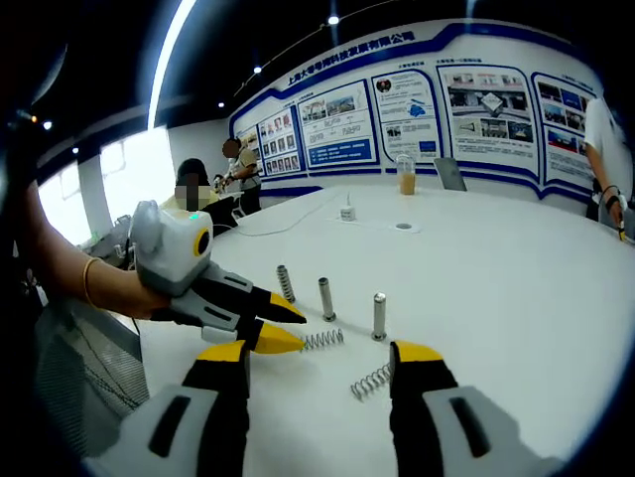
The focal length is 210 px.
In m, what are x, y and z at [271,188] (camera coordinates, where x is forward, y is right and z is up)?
(3.923, -0.979, 1.126)

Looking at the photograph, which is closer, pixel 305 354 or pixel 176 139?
pixel 305 354

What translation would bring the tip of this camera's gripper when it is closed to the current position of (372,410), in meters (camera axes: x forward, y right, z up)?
(0.007, 0.040, -0.079)

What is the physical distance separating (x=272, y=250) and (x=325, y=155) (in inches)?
101.00

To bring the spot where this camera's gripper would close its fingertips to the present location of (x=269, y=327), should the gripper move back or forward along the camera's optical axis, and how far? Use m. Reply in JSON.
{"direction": "forward", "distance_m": 0.053}

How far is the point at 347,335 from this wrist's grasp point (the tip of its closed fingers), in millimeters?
110

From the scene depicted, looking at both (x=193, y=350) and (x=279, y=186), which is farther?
(x=279, y=186)

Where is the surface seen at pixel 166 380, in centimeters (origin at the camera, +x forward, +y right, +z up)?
(16.3, -19.1, -16.6)

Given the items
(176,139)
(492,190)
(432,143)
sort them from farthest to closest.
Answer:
(176,139), (432,143), (492,190)

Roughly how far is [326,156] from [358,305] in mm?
2777

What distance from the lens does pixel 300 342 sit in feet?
0.593

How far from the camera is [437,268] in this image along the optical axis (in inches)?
12.18

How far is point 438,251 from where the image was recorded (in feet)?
1.182

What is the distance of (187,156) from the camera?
144.96 inches

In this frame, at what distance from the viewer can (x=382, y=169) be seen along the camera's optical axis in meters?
2.254

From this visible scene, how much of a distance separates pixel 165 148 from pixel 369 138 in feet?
13.776

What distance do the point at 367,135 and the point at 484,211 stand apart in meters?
2.010

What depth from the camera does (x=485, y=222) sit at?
0.450 meters

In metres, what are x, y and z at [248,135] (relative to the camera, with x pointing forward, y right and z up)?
(3.724, -1.508, 2.283)

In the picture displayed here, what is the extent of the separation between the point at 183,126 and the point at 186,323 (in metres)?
5.216

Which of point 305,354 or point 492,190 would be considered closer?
point 305,354

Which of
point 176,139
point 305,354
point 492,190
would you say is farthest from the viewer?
point 176,139

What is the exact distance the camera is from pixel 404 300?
25.9 centimetres

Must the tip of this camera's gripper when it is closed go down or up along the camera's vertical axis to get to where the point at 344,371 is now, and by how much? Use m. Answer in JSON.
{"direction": "down", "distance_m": 0.062}

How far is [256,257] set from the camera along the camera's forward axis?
46.5 cm

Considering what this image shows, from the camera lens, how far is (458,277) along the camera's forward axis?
27.4 centimetres

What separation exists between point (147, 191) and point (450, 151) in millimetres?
5197
